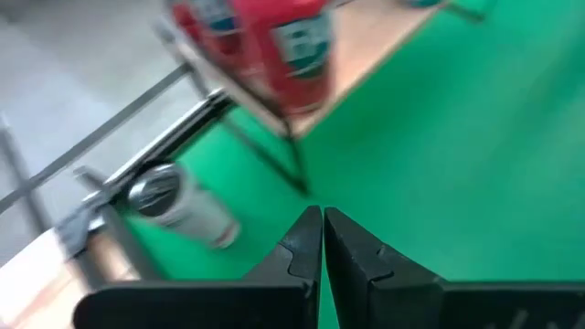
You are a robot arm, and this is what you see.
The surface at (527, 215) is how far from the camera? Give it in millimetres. 344 millimetres
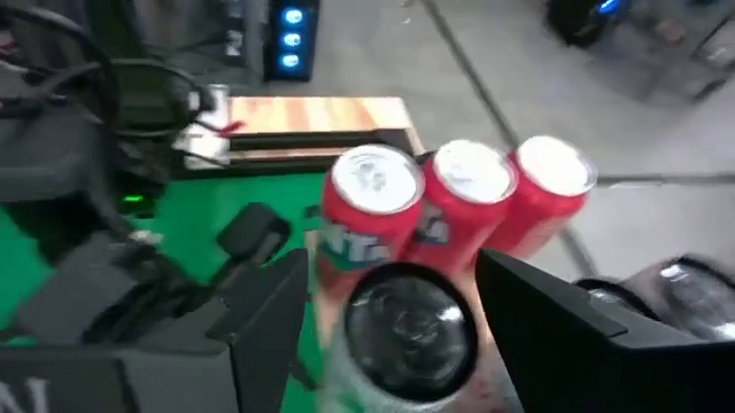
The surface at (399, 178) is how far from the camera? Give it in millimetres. 227 millimetres
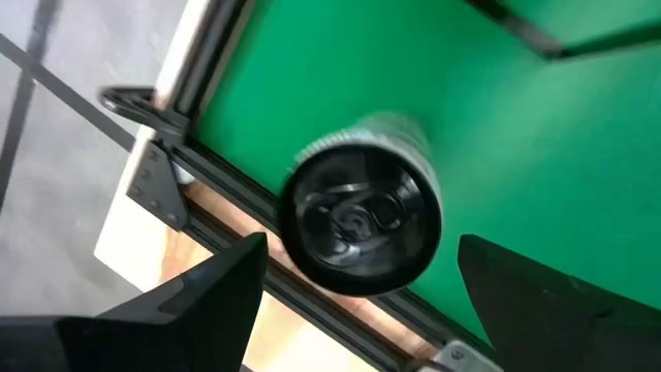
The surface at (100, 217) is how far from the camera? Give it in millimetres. 1375 millimetres
